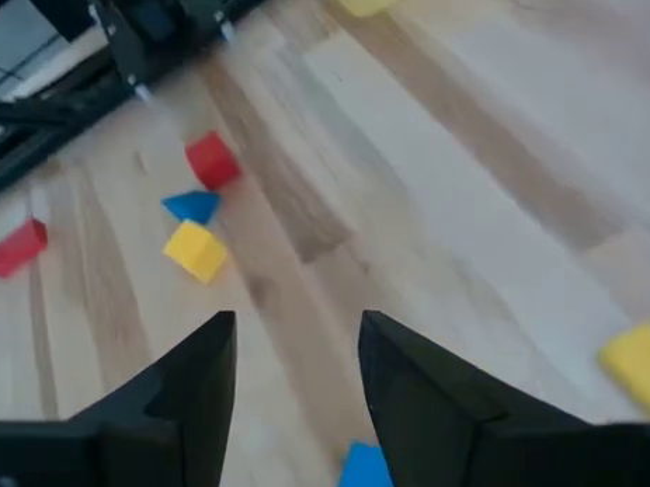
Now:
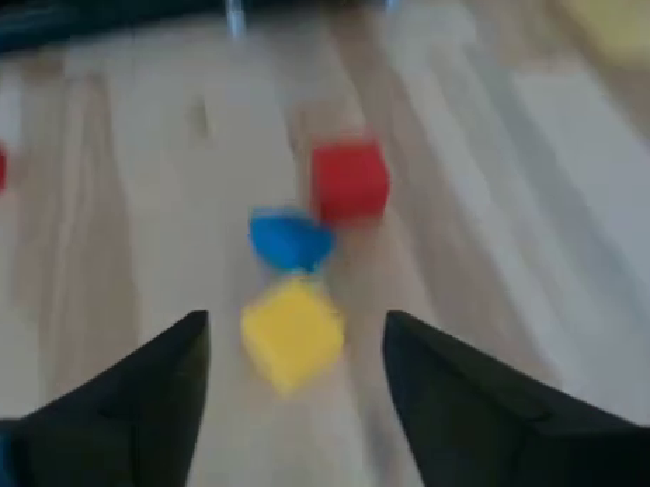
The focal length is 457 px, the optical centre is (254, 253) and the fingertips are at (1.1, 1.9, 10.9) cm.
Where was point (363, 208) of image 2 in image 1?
[228, 173]
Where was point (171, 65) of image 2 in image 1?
[116, 135]
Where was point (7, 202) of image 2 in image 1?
[52, 250]
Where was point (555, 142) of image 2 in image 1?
[334, 91]
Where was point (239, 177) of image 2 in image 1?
[165, 184]
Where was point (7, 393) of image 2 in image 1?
[78, 346]
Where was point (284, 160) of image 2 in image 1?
[185, 165]
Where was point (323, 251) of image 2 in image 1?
[214, 206]
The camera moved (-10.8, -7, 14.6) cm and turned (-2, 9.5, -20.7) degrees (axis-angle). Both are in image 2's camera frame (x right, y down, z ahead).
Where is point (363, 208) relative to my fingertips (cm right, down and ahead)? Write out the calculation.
Match in image 1: (228, 173)
Lens distortion: small
With the camera's turn undone = (228, 173) rotated by (2, -9.5, 20.7) degrees = (186, 137)
Parallax in x = 186 - 363 = -177 px
Pixels from centre = 186 - 254 = -68 px
Depth = (focal length × move right - pixels from centre × move ahead) / parallax = (457 × (-10.8) - (-68) × 14.6) / (-177) = (-4935.6 - (-992.8)) / (-177) = -3942.8 / (-177) = 22.3 cm
Right of the camera = (x - centre x) × depth / focal length = (363 - 254) × 22.3 / 457 = 5.3 cm
Down from the camera = (y - centre y) × depth / focal length = (208 - 253) × 22.3 / 457 = -2.2 cm
Offset = (right, down, depth) - fingertips = (5.3, -2.2, 22.3) - (1.1, 1.9, 10.9) = (4.2, -4.1, 11.4) cm
Would closing now pinch that exact spot? no
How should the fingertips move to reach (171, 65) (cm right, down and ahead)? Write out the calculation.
Match in image 1: (116, 135)
Lens distortion: small
With the camera's turn undone = (116, 135) rotated by (2, -9.5, 20.7) degrees = (87, 52)
Parallax in x = 87 - 171 = -84 px
Pixels from centre = 87 - 254 = -167 px
Depth = (focal length × move right - pixels from centre × move ahead) / parallax = (457 × (-10.8) - (-167) × 14.6) / (-84) = (-4935.6 - (-2438.2)) / (-84) = -2497.4 / (-84) = 29.7 cm
Right of the camera = (x - centre x) × depth / focal length = (171 - 254) × 29.7 / 457 = -5.4 cm
Down from the camera = (y - centre y) × depth / focal length = (65 - 253) × 29.7 / 457 = -12.2 cm
Offset = (right, down, depth) - fingertips = (-5.4, -12.2, 29.7) - (1.1, 1.9, 10.9) = (-6.5, -14.1, 18.8) cm
Would closing now pinch that exact spot? no
